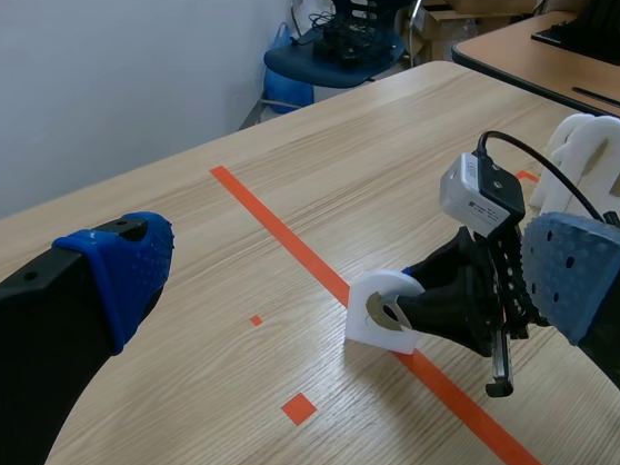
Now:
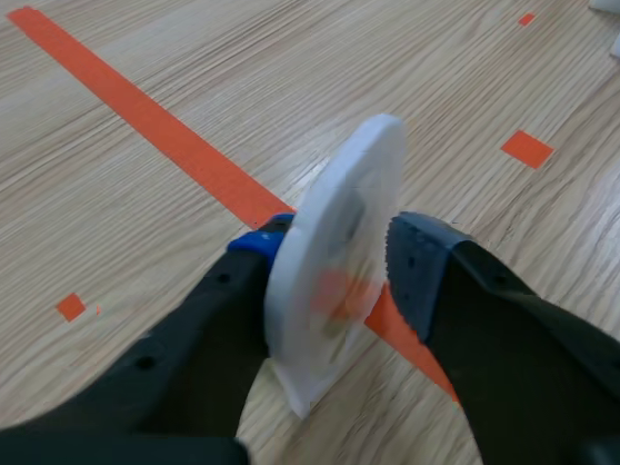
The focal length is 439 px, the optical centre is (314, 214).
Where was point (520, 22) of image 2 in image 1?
hidden
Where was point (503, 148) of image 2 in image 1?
hidden
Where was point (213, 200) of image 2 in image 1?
[319, 283]
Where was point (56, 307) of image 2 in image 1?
[249, 319]
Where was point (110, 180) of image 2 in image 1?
[270, 267]
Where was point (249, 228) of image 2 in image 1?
[336, 299]
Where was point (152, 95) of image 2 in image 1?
[289, 226]
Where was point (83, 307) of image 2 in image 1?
[261, 321]
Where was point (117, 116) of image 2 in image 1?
[271, 235]
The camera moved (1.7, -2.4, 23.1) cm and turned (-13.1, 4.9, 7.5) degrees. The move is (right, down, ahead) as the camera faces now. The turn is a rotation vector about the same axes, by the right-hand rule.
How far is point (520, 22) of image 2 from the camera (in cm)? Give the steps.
Same point in image 1: hidden, so can't triangulate
Estimated depth: about 27.9 cm
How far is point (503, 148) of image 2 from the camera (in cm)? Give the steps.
Same point in image 1: hidden, so can't triangulate
Estimated depth: about 21.5 cm
